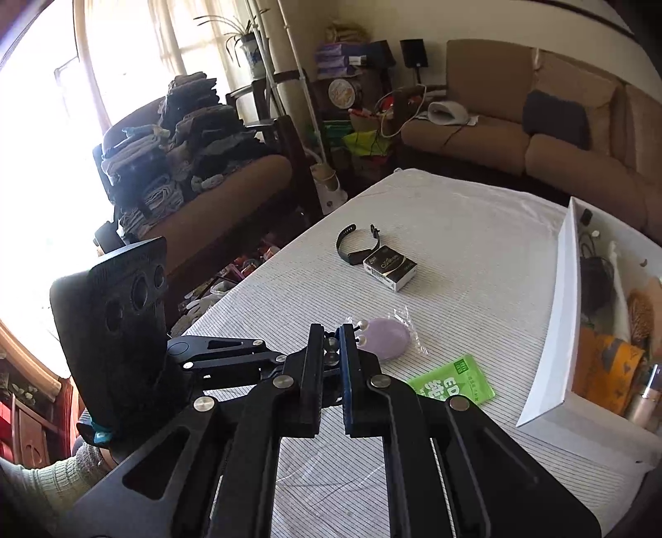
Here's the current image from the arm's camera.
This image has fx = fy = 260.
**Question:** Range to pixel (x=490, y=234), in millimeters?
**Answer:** 429

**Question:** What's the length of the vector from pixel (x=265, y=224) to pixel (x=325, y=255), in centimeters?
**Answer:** 59.5

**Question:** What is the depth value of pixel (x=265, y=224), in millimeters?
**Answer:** 1008

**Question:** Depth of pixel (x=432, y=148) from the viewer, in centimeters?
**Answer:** 100.5

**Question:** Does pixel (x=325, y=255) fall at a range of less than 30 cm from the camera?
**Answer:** Nope

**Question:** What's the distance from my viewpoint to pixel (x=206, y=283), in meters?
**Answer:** 0.946

